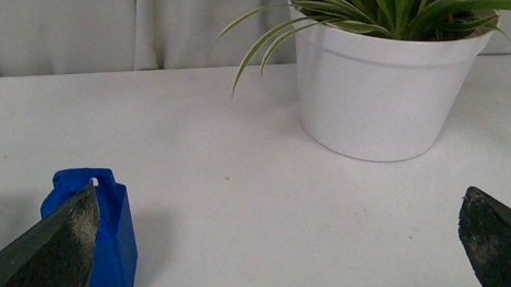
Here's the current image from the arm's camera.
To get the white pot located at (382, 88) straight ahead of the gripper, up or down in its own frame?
It's down in the gripper's frame.

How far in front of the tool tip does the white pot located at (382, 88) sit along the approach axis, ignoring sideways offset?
Close to 24.1 centimetres.

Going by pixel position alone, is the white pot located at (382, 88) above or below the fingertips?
The white pot located at (382, 88) appears above the fingertips in the image.

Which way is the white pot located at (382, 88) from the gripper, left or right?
It's right for the white pot located at (382, 88).

